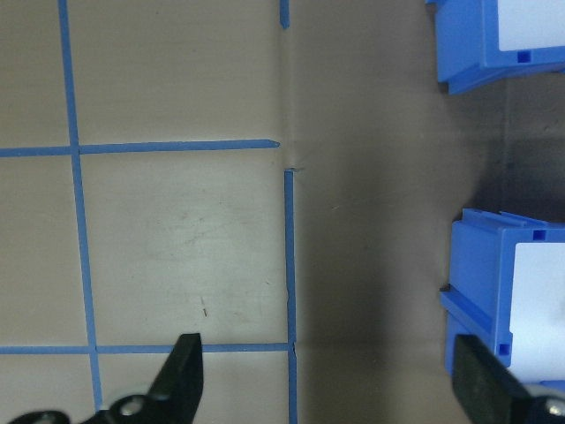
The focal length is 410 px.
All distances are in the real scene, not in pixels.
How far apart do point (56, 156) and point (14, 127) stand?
0.056m

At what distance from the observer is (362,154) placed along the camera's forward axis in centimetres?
44.9

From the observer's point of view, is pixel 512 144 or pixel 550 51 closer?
pixel 550 51

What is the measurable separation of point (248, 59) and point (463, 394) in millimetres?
394

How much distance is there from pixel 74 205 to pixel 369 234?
0.337 m

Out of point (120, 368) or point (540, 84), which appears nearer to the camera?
point (540, 84)

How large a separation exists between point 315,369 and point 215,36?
1.289ft

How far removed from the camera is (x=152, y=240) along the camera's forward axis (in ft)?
1.539

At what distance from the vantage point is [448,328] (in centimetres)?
46.9

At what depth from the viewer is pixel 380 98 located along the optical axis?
441 mm

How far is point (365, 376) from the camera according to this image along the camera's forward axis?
0.482m

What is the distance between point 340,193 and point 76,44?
33.1cm

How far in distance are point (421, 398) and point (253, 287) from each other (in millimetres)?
239

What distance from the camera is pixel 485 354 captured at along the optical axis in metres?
0.123

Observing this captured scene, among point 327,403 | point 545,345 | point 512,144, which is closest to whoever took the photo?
point 545,345

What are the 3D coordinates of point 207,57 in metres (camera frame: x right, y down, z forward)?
(-0.085, -0.167, 0.442)

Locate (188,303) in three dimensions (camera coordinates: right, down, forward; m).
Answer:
(-0.114, 0.106, 0.477)

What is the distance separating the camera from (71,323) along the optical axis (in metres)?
0.485

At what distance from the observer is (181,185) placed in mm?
460

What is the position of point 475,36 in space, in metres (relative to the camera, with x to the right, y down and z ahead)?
(0.155, -0.145, 0.335)

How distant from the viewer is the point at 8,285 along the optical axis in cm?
48.2

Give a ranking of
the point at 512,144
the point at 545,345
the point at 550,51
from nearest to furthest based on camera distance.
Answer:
the point at 550,51, the point at 545,345, the point at 512,144

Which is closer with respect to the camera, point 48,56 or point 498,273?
point 498,273
